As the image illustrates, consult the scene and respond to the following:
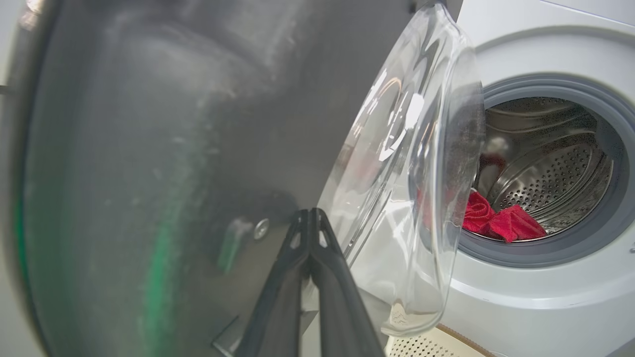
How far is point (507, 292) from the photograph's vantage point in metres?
0.433

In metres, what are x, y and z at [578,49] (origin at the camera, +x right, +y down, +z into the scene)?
(0.313, -0.149, 0.266)

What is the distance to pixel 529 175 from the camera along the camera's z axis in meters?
0.591

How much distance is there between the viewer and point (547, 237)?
41.1 cm

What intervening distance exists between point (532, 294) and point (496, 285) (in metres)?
0.055

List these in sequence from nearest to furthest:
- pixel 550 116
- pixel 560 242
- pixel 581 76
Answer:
pixel 581 76 → pixel 560 242 → pixel 550 116

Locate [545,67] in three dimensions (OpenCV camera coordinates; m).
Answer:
(0.297, -0.139, 0.296)

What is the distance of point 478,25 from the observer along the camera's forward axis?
0.317m

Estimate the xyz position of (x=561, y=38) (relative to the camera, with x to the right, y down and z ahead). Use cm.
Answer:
(29.5, -16.4, 27.0)

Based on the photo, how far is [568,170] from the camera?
1.790 ft

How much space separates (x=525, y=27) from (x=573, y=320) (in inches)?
18.64

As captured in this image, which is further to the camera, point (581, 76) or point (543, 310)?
point (543, 310)

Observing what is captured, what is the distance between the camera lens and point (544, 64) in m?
0.295

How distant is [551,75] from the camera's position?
29.8 centimetres

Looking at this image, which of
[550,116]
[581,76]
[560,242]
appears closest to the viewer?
[581,76]

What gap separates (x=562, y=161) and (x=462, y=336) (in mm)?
468

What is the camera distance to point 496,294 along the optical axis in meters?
0.442

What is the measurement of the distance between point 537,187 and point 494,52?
0.457 m

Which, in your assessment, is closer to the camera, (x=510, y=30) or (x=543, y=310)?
(x=510, y=30)

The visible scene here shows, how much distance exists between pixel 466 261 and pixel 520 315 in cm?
12.7

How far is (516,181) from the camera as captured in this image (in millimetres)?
611

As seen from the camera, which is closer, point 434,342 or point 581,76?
point 581,76
